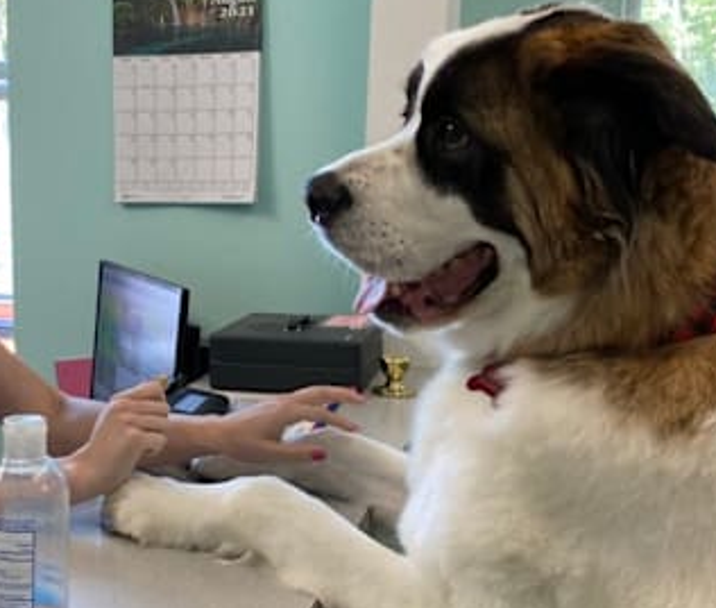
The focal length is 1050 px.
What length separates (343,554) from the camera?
1096 mm

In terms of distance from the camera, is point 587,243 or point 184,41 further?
point 184,41

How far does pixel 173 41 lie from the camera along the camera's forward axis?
3.14 meters

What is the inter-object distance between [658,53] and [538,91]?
12 centimetres

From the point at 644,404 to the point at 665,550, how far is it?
14 cm

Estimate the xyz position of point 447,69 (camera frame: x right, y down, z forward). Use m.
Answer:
(0.10, -0.27, 1.24)

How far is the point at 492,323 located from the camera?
1.24m

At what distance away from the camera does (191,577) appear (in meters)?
1.06

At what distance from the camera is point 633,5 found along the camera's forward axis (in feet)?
10.1

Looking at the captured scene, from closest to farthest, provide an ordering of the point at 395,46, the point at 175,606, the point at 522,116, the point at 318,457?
1. the point at 175,606
2. the point at 522,116
3. the point at 318,457
4. the point at 395,46

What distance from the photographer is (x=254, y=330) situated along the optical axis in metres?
2.41

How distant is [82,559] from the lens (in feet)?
3.58

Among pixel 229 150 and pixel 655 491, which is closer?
pixel 655 491

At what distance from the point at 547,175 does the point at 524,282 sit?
12 centimetres

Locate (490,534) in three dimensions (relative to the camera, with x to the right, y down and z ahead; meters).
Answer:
(0.13, 0.23, 1.08)

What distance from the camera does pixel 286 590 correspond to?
41.4 inches

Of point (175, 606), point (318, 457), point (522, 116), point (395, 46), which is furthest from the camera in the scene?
point (395, 46)

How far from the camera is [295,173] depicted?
3130 millimetres

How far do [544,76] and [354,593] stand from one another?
0.58 metres

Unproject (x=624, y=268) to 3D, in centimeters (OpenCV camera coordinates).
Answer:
(27, -3, 114)

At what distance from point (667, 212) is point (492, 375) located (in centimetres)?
25

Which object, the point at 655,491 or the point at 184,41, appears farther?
the point at 184,41

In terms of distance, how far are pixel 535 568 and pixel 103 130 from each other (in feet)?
8.23
